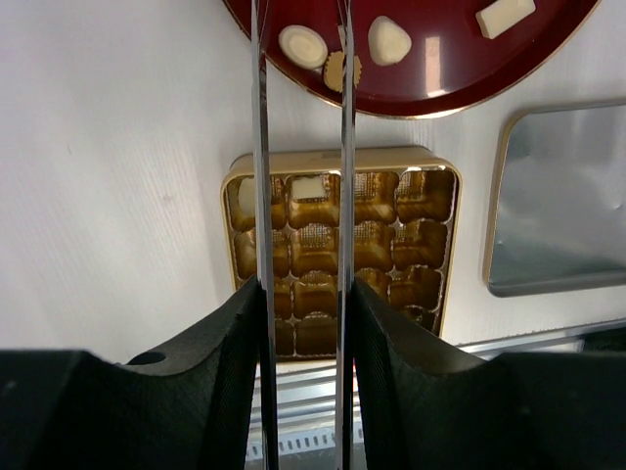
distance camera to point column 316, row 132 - 321 mm.
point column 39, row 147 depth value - 309 mm.
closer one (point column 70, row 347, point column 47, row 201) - Point column 47, row 201.
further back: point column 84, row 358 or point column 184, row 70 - Point column 184, row 70.
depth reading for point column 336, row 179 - 297 mm.
